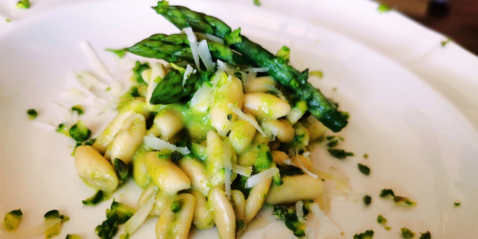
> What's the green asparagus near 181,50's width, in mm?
Probably around 12mm.
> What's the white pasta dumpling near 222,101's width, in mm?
Probably around 11mm.
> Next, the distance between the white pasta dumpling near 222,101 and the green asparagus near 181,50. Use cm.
About 3.4cm.
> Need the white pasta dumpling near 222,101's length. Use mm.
around 23mm
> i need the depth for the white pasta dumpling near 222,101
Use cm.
Somewhere near 15.0cm.
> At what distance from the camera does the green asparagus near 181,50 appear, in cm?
The depth is 16.7cm.
